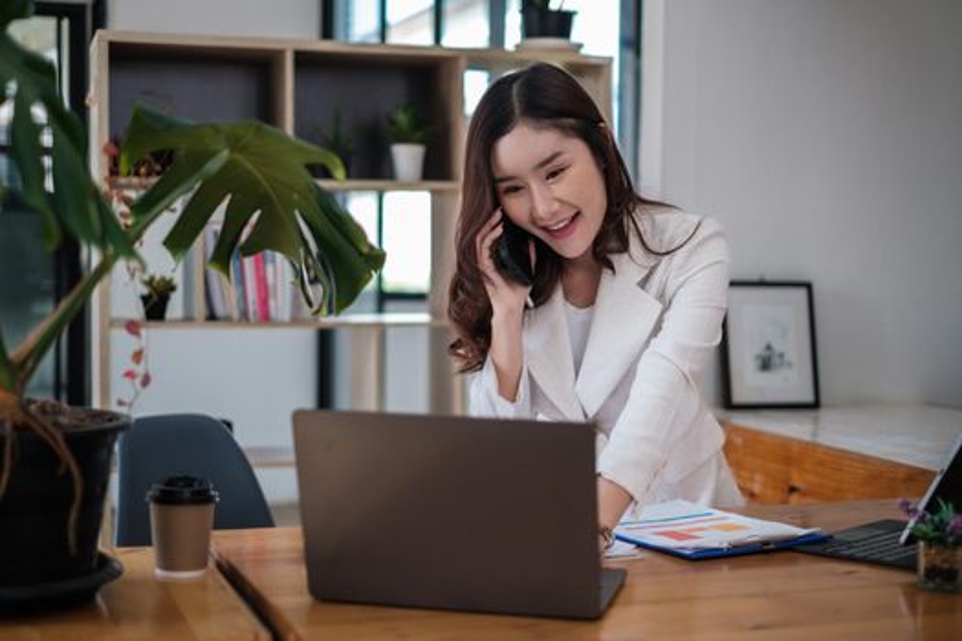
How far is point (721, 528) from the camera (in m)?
2.074
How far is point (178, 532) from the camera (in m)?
1.796
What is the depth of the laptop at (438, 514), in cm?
157.5
